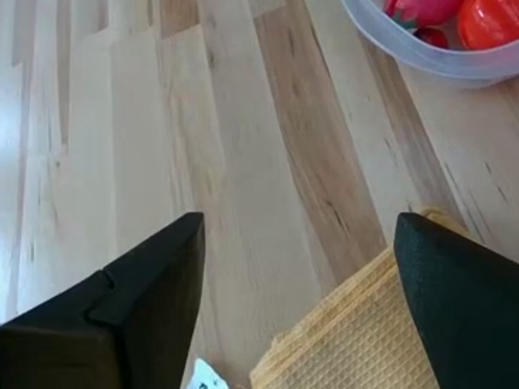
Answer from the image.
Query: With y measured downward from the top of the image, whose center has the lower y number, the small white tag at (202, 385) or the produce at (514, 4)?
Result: the produce
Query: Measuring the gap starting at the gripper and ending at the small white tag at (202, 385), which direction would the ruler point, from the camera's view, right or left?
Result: left
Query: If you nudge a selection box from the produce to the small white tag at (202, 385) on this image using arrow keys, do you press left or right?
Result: left
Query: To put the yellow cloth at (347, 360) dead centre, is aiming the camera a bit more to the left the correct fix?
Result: no
